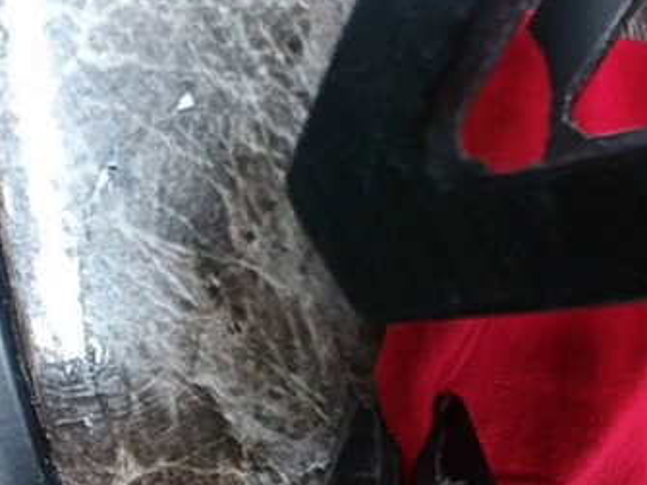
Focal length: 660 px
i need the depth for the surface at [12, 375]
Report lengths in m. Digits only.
0.084
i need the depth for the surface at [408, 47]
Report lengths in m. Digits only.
0.044
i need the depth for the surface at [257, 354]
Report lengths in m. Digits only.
0.089
